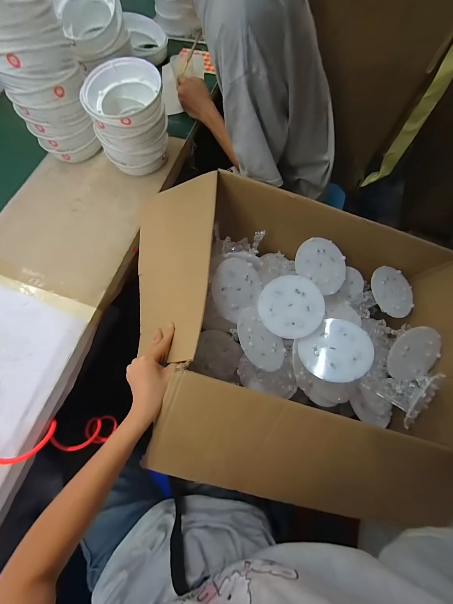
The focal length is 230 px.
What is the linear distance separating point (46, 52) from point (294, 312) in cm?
69.5

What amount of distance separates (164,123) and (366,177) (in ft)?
2.890

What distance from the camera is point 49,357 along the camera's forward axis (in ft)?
1.462

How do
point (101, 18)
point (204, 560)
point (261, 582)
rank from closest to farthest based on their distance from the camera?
point (261, 582), point (204, 560), point (101, 18)

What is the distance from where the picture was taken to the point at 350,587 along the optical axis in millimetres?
251

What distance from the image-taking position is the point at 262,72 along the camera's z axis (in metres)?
0.369

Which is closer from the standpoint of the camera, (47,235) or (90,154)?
(47,235)

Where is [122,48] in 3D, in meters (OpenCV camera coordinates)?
(-0.259, -0.627, 0.579)

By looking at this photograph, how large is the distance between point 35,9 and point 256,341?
0.709 metres

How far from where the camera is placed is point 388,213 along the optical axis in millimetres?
1442

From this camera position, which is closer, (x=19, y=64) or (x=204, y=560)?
(x=204, y=560)

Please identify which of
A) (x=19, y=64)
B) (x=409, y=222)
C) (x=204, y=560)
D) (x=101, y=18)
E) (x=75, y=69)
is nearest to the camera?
(x=204, y=560)

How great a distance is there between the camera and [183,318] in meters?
0.511

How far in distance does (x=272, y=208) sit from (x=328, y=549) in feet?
2.009

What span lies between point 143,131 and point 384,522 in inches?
38.91

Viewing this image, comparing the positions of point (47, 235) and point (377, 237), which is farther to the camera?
point (377, 237)

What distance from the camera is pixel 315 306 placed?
47.5cm

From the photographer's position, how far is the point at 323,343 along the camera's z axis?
0.464 metres

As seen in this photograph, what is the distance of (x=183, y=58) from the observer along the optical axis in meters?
0.690

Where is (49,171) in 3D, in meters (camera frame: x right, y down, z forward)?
(-0.449, -0.329, 0.591)

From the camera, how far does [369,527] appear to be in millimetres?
542

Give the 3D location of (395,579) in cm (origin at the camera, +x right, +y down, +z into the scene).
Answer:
(17.3, 28.4, 23.9)

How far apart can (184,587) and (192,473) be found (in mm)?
145
